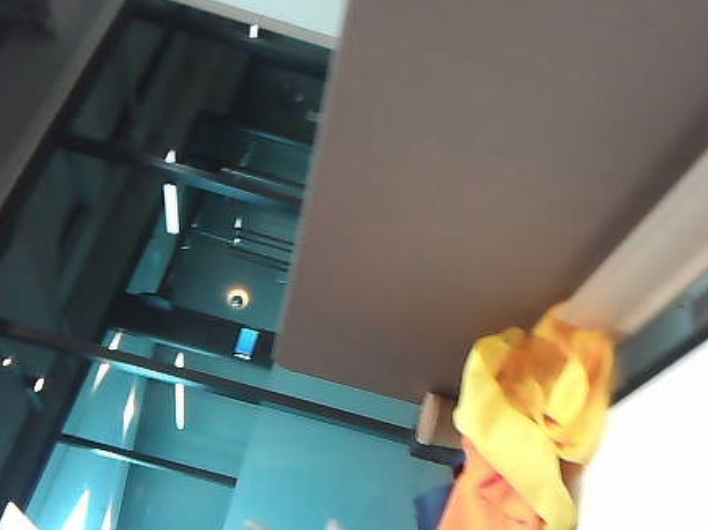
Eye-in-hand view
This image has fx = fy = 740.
Pixel <363, 51> sits 1.9 feet from the camera.
The estimated depth of pixel <235, 44> from the camera is 16.0 feet.
Seen from the camera, pixel <638, 269> lies at a depth of 2.2 feet.
Between pixel <54, 285> and pixel <645, 408>, the one that lies farther from the camera is pixel <54, 285>.
